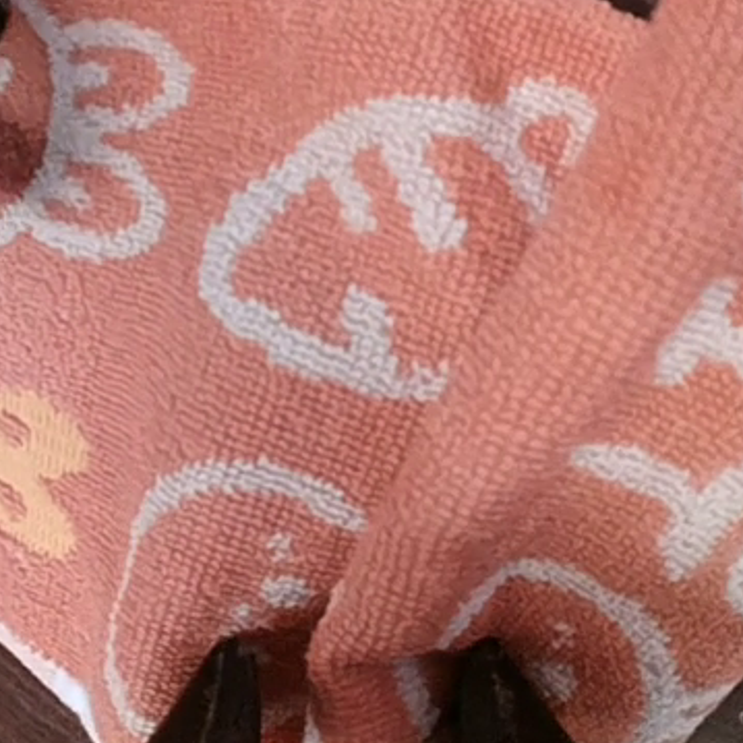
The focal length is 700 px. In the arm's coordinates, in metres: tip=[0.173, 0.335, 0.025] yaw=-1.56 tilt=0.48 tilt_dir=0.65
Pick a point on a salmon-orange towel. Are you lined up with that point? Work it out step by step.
Salmon-orange towel: pixel (421, 303)
Spot straight below the gripper: (357, 673)
Gap right in the image ≈ 0.011 m
Gap up in the image ≈ 0.054 m
Image right, in the arm's axes = (cos(yaw), sin(yaw)) = (cos(-1.56), sin(-1.56)) = (0.011, -1.000)
Image up, in the arm's axes = (-sin(yaw), cos(yaw)) = (1.000, 0.011)
Move = gap right × image right + gap up × image up = 0.011 × (0.011, -1.000) + 0.054 × (1.000, 0.011) = (0.054, -0.010) m
Target = tip + move = (0.173, 0.335) + (0.054, -0.010) = (0.227, 0.325) m
Distance to move = √(0.054² + (-0.010)²) = 0.055 m
Lined up (within 0.02 m)? 0.055 ≥ 0.02, so no
